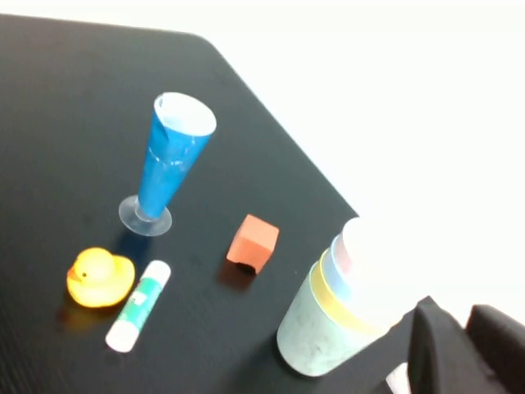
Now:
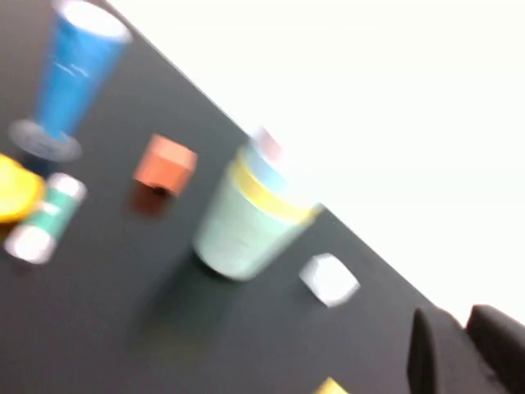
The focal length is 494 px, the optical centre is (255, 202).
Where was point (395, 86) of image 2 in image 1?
out of view
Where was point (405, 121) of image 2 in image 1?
out of view
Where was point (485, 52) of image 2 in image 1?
out of view
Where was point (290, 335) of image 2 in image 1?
out of view
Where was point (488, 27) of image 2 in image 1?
out of view
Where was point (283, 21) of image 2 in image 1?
[421, 123]
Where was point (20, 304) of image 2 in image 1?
out of view
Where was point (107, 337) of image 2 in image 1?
out of view
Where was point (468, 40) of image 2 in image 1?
out of view
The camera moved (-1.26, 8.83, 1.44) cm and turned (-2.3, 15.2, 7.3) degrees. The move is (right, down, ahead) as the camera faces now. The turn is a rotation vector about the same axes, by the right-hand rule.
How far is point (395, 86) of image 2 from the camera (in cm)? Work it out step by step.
Same point in image 1: out of view, so can't triangulate
Estimated depth ~ 57.3 cm
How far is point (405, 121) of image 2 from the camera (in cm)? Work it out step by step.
Same point in image 1: out of view, so can't triangulate
Estimated depth ~ 57.9 cm
